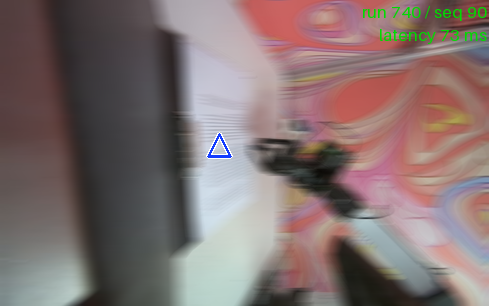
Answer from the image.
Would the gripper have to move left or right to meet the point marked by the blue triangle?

left

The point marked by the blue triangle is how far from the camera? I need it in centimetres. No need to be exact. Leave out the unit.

35

